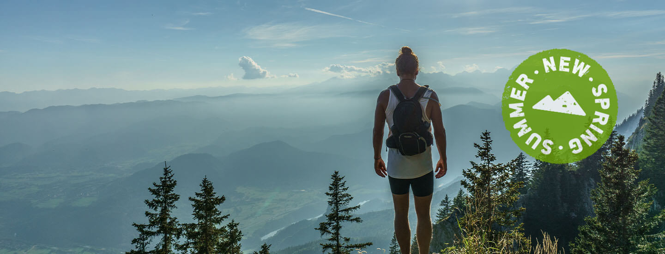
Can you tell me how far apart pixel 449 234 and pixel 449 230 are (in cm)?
63

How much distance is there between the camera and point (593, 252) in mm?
23875

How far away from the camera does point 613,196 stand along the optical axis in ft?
69.7

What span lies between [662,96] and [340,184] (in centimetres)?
5500

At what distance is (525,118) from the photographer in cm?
2200

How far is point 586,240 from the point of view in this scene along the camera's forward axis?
24828 mm

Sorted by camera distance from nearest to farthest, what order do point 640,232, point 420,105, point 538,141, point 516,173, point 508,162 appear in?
point 420,105 → point 508,162 → point 640,232 → point 516,173 → point 538,141

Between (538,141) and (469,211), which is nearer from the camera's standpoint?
(469,211)

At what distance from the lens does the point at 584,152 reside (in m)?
52.6

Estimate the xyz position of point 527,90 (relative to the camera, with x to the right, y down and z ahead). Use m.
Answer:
(10.56, -1.97, 17.67)

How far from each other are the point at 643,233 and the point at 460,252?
2578cm

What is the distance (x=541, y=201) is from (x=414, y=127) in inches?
2120

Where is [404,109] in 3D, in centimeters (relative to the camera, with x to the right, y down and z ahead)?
(101, -25, 456)

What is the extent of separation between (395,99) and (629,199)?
977 inches

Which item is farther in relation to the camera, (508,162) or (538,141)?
(538,141)

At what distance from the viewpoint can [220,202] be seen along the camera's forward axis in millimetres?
18031

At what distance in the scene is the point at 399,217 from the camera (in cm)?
512

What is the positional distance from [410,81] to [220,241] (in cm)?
1645

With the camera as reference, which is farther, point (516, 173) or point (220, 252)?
point (516, 173)

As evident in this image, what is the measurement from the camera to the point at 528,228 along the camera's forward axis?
156ft

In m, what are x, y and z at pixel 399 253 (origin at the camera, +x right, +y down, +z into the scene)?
(7.44, 14.14, 36.34)

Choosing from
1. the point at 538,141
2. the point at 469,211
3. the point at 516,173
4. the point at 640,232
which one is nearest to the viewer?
the point at 469,211

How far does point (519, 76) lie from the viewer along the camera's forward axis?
16188 millimetres
